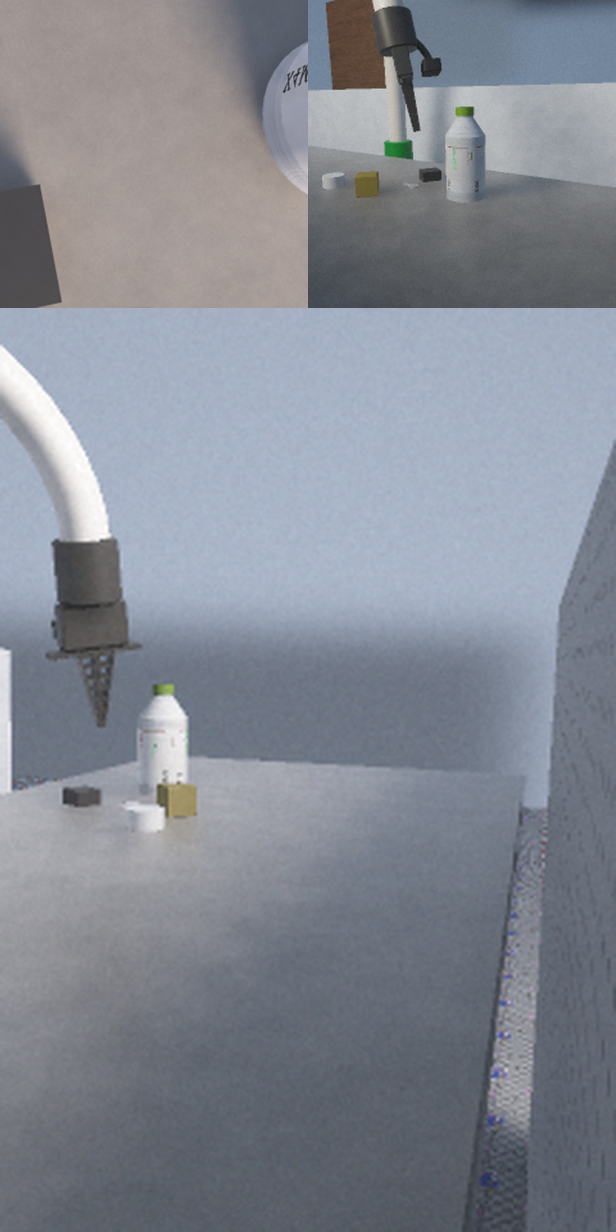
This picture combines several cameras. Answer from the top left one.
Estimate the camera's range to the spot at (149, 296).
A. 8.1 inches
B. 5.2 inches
A
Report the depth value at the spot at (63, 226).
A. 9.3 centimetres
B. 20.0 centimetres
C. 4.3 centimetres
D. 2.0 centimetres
B
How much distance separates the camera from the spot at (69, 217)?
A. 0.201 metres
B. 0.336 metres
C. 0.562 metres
A
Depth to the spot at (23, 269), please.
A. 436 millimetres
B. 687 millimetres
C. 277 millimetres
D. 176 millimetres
D
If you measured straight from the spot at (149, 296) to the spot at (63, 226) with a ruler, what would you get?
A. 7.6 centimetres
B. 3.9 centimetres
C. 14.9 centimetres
B
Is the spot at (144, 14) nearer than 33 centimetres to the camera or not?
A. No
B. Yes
B
